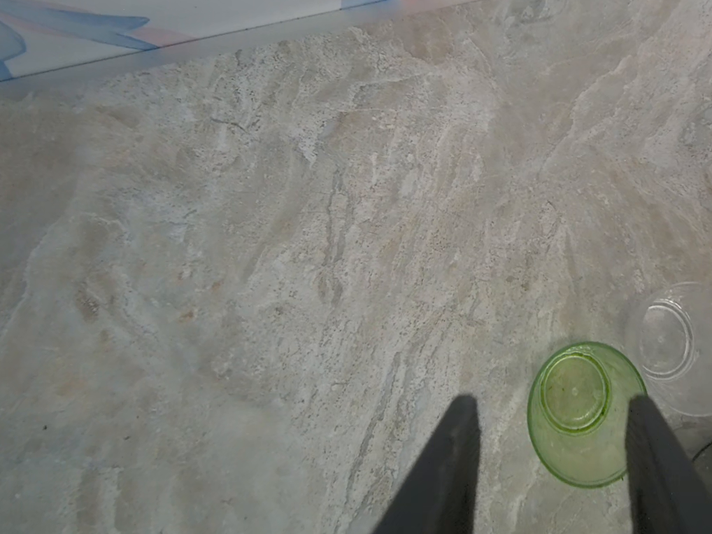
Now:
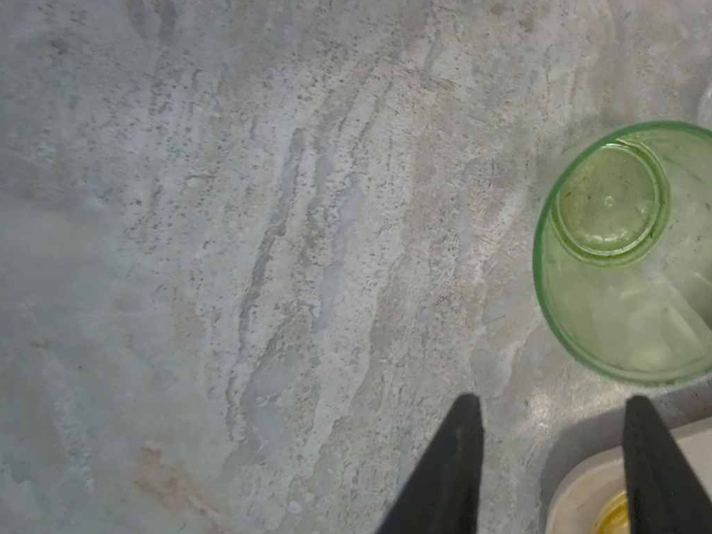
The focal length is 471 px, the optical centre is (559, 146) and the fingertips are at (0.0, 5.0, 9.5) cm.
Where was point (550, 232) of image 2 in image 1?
[539, 414]
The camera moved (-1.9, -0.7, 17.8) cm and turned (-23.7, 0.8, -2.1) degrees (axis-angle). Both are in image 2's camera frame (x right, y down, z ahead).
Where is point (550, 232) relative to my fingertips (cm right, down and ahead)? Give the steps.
Same point in image 1: (539, 414)
Lens distortion: small, but non-square pixels can throw off triangulation
Depth by eye ≈ 14.4 cm
Right of the camera = (x - centre x) · depth / focal length = (550 - 559) · 14.4 / 471 = -0.3 cm
Down from the camera = (y - centre y) · depth / focal length = (232 - 146) · 14.4 / 471 = 2.6 cm
Offset = (right, down, depth) - fingertips = (-0.3, 2.6, 14.4) - (0.0, 5.0, 9.5) = (-0.3, -2.4, 4.9) cm
Between the fingers? no
